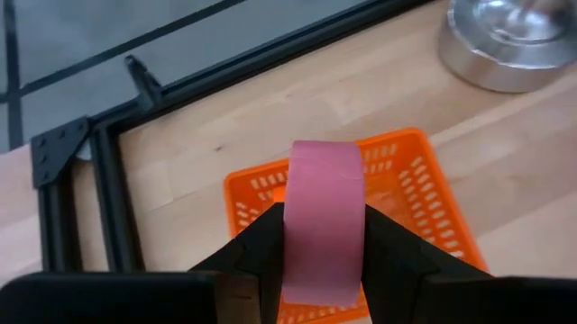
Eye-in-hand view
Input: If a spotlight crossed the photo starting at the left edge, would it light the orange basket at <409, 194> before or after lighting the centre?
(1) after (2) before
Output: 1
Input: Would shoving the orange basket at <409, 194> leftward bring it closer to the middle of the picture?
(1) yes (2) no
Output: 1
